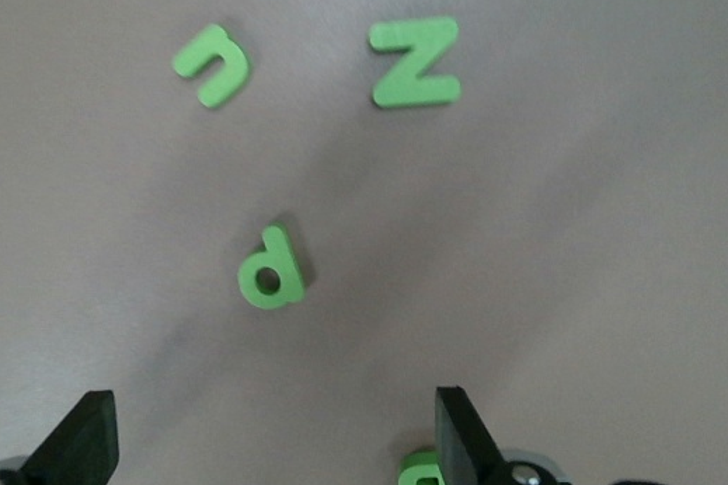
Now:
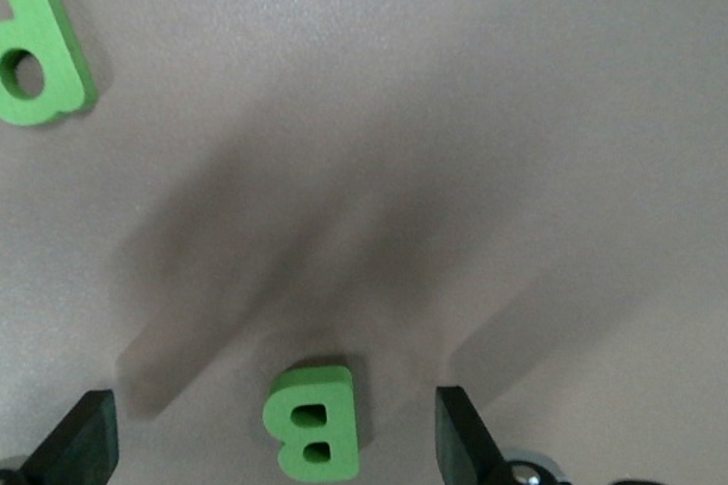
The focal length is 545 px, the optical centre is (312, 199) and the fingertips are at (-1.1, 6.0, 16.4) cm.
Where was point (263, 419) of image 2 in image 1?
out of view
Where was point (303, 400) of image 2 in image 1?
[424, 474]
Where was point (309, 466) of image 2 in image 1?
out of view
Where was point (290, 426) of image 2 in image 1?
out of view
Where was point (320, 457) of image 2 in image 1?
out of view
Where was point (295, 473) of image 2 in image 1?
out of view
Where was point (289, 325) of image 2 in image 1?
[415, 425]
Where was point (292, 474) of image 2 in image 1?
out of view
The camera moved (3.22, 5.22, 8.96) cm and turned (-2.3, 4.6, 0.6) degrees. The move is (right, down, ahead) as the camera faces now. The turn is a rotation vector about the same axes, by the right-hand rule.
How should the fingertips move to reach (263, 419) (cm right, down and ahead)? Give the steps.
Same point in image 1: out of view, so can't triangulate
Estimated depth: about 14.6 cm
Right of the camera = (x - centre x) * depth / focal length = (263 - 312) * 14.6 / 545 = -1.3 cm
Down from the camera = (y - centre y) * depth / focal length = (419 - 199) * 14.6 / 545 = 5.9 cm
Offset = (right, down, depth) - fingertips = (-1.3, 5.9, 14.6) - (-1.1, 6.0, 16.4) = (-0.2, -0.1, -1.8) cm
Would closing now pinch that exact spot? yes
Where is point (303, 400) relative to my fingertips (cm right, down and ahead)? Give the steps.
Same point in image 1: (424, 474)
Lens distortion: small
Without the rotation = (424, 474) rotated by (2.3, -4.6, -0.6) degrees = (380, 443)
Shift in x = 380 - 303 = 77 px
Pixels from centre = 380 - 312 = 68 px
Depth = (focal length * move right - pixels from centre * move ahead) / shift = (545 * 3.22 - 68 * 8.96) / 77 = (1754.9 - 609.28) / 77 = 1145.62 / 77 = 14.9 cm
Right of the camera = (x - centre x) * depth / focal length = (303 - 312) * 14.9 / 545 = -0.2 cm
Down from the camera = (y - centre y) * depth / focal length = (400 - 199) * 14.9 / 545 = 5.5 cm
Offset = (right, down, depth) - fingertips = (-0.2, 5.5, 14.9) - (-1.1, 6.0, 16.4) = (0.9, -0.5, -1.5) cm
Would closing now pinch that exact spot? yes
